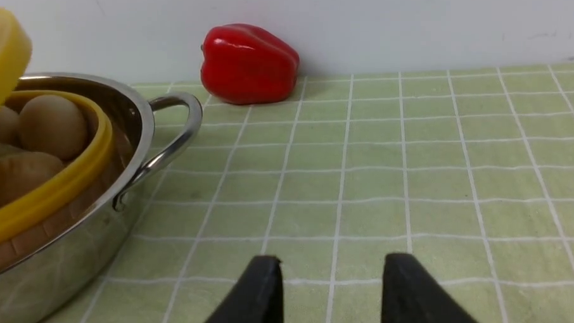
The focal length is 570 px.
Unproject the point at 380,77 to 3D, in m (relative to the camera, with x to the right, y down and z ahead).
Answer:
(0.094, -0.084, 0.570)

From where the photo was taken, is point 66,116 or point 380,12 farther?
point 380,12

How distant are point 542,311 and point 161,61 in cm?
45.3

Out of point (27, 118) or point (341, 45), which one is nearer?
point (27, 118)

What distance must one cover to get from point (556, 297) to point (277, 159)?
0.232 m

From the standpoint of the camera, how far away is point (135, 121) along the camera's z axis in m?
0.400

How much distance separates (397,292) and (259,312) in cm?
2.4

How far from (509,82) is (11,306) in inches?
17.28

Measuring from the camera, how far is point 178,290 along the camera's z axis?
1.168ft

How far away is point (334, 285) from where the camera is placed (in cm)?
34.2

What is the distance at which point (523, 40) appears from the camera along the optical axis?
547 mm

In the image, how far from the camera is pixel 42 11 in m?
0.599

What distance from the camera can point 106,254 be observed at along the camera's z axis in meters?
0.361

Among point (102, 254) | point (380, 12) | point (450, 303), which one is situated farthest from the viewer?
point (380, 12)

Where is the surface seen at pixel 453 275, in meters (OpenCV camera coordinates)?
(0.098, 0.067, 0.336)

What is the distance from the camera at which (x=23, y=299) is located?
0.311m

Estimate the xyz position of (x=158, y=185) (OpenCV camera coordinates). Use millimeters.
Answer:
(-101, 19, 455)

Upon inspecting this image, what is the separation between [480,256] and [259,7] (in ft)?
1.100

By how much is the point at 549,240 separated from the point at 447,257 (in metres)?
0.064

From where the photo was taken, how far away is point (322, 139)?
0.483 meters

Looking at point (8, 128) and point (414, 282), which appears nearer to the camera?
point (414, 282)

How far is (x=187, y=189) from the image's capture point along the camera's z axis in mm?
447

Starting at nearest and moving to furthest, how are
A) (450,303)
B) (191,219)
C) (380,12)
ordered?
(450,303), (191,219), (380,12)
